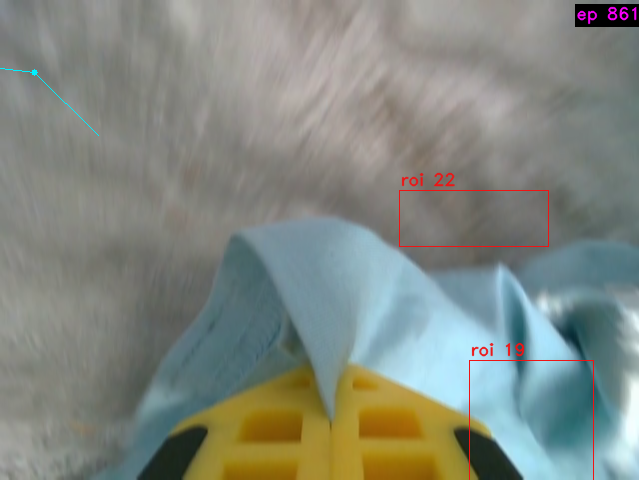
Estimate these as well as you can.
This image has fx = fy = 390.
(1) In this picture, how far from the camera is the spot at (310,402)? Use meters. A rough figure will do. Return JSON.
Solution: {"answer_m": 0.07}
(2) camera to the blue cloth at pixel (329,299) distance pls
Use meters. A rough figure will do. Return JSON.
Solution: {"answer_m": 0.09}
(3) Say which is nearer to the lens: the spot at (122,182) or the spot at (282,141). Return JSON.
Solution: {"answer": "spot at (122,182)"}
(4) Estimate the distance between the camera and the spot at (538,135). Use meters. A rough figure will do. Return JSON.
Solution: {"answer_m": 0.30}
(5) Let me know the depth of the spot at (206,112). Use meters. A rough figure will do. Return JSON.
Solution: {"answer_m": 0.17}
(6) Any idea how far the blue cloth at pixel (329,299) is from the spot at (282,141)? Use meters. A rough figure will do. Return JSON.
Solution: {"answer_m": 0.12}
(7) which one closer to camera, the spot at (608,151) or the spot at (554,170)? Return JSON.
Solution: {"answer": "spot at (554,170)"}
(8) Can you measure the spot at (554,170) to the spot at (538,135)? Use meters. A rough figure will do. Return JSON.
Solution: {"answer_m": 0.03}
